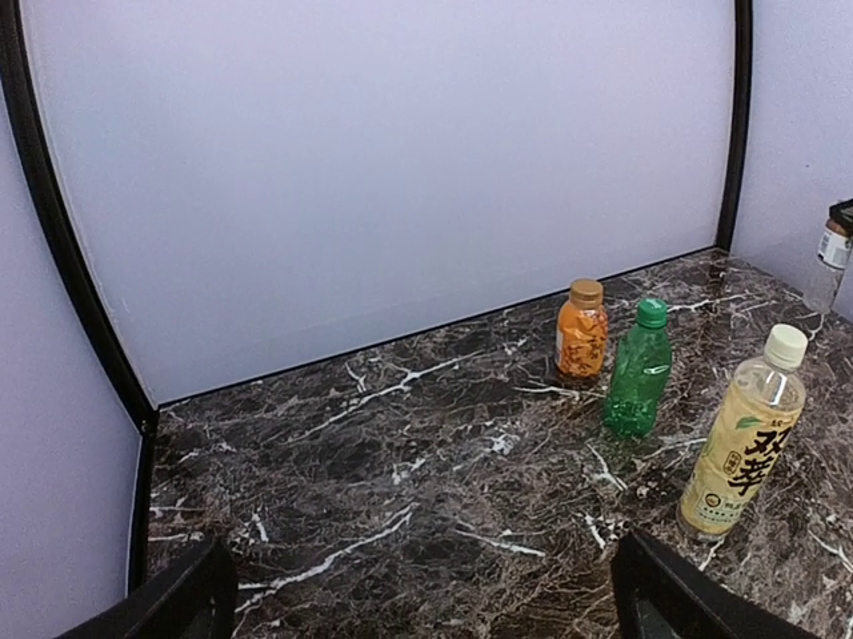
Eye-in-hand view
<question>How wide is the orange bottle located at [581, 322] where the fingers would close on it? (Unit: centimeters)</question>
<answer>6.0 centimeters</answer>
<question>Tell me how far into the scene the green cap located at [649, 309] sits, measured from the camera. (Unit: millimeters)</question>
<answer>384 millimeters</answer>
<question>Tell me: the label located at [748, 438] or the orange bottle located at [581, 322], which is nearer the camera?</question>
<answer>the label</answer>
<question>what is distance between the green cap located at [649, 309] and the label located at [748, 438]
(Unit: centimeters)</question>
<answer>15.6 centimeters</answer>
